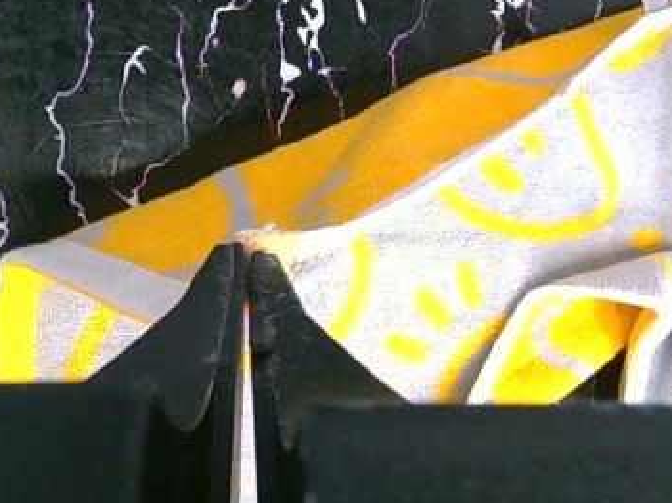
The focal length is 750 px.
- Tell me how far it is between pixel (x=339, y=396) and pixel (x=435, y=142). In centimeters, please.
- 22 centimeters
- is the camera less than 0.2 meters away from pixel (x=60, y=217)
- no
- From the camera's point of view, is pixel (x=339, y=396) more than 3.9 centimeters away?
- yes
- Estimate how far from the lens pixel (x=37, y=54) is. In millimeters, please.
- 231 millimeters
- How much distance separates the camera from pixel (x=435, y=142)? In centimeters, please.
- 29 centimeters
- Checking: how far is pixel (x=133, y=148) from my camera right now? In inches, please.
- 10 inches
